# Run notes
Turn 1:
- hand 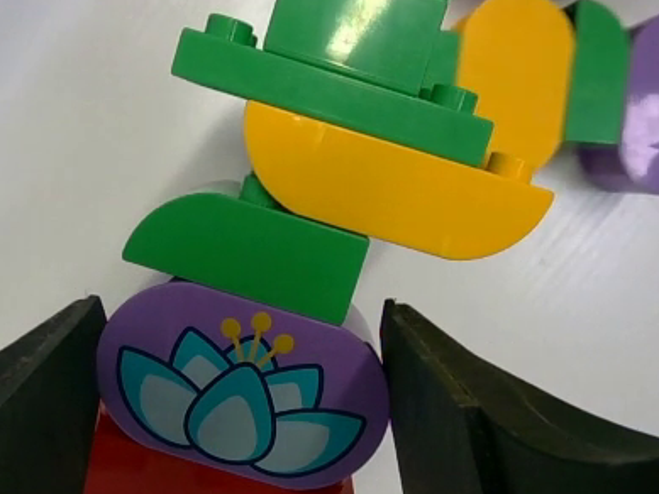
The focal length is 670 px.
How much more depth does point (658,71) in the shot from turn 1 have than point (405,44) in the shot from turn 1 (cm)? About 10.6 centimeters further away.
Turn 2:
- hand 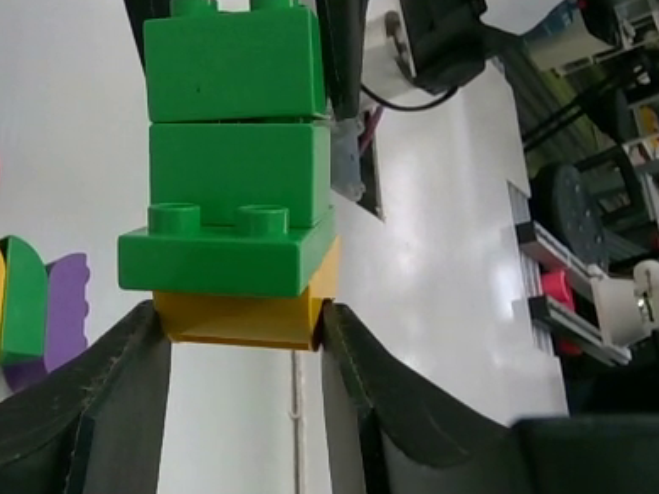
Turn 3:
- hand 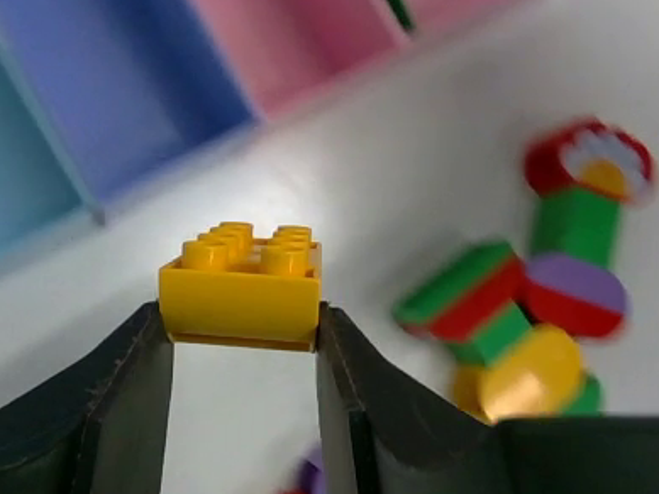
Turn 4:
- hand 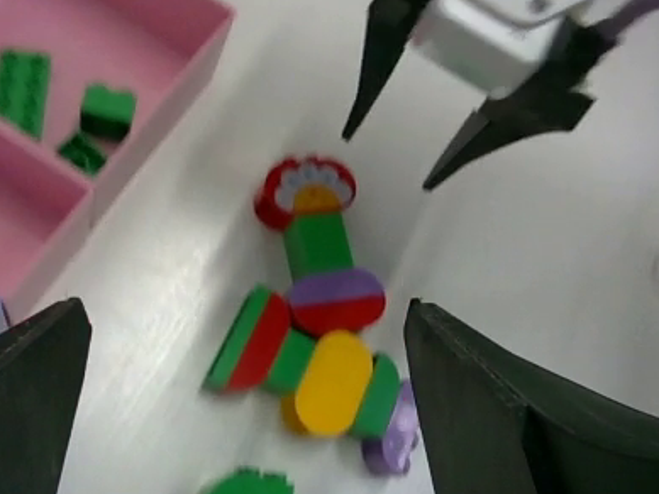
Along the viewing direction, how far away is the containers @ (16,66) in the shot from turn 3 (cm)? Around 24.9 centimeters.
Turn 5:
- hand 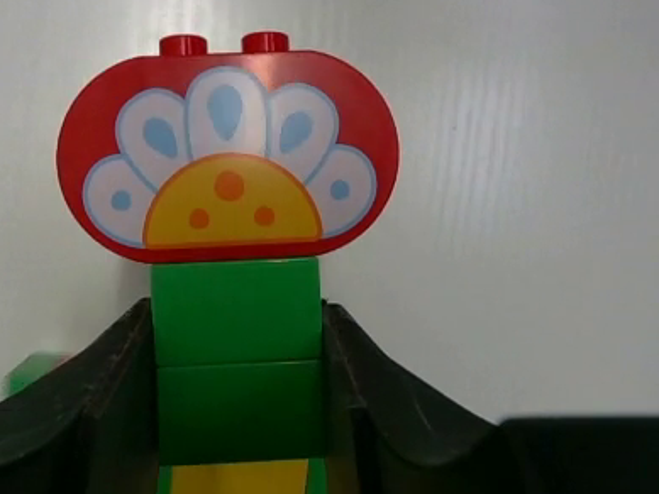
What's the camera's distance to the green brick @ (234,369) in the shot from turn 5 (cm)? Estimated at 13.0 centimeters.
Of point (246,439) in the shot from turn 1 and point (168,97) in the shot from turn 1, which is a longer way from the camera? The more distant is point (168,97) in the shot from turn 1.
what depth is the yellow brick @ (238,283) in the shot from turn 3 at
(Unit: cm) 13.0 centimeters or so.
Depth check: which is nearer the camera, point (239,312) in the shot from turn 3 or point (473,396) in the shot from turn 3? I'd say point (239,312) in the shot from turn 3.
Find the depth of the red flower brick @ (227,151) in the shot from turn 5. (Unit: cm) 12.5 centimeters.
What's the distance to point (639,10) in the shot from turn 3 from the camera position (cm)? That's 42.4 centimeters.
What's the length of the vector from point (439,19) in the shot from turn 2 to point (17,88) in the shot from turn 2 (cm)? approx 28.8 centimeters
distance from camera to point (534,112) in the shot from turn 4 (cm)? 29.5 centimeters, roughly.
